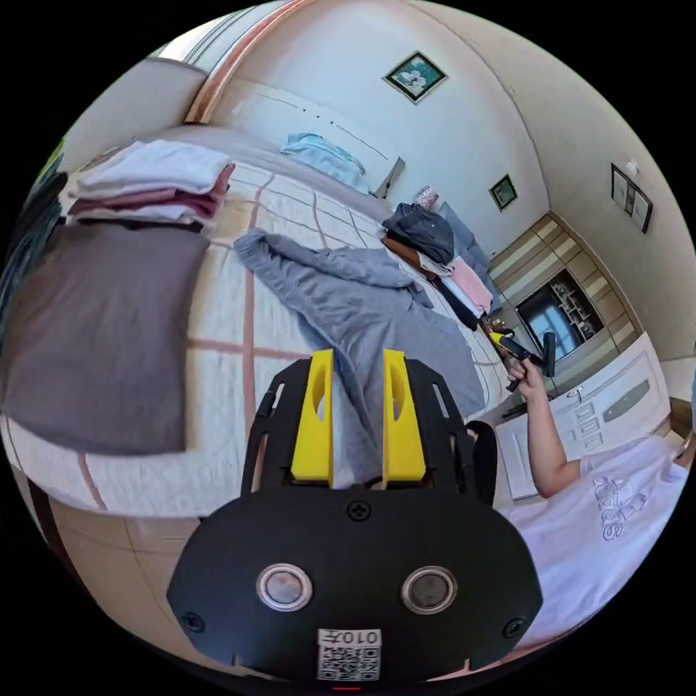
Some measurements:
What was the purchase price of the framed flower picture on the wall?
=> The purchase price of the framed picture cannot be determined from the photo.
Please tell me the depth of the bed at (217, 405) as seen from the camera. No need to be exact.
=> 7 inches
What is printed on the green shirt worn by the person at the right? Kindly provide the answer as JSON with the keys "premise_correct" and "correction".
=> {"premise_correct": false, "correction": "The shirt worn by the person at the right is not green; it is a pale, whitish colour with an outlined design on it."}
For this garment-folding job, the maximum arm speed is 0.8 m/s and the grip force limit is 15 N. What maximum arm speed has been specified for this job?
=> The specified maximum arm speed is 0.8 m/s.
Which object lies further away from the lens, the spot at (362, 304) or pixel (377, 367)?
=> the spot at (362, 304)
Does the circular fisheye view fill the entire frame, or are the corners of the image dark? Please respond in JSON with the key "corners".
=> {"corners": "dark"}
